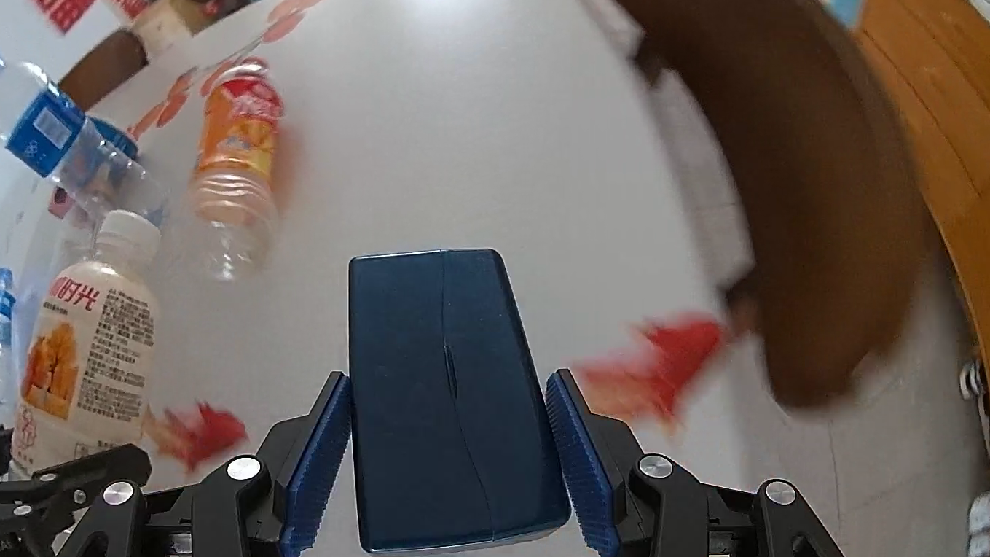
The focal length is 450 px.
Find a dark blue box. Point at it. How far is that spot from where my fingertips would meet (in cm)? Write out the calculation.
Where the fingertips would meet: at (452, 396), depth: about 12.9 cm
Dark blue box: at (451, 401), depth: about 11.2 cm
Forward = object depth - fingertip depth = 11.2 - 12.9 = -1.7 cm
Right of the fingertips: about 0.0 cm
Down from the fingertips: about -0.3 cm
Straight-line distance = sqrt(forward^2 + right^2 + down^2) = sqrt((-1.7)^2 + 0.0^2 + (-0.3)^2) = 1.7 cm
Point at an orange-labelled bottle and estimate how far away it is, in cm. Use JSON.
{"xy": [236, 160], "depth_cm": 26.8}
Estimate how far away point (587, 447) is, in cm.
8.7
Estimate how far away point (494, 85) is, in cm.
29.9
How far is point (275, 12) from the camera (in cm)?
50.6
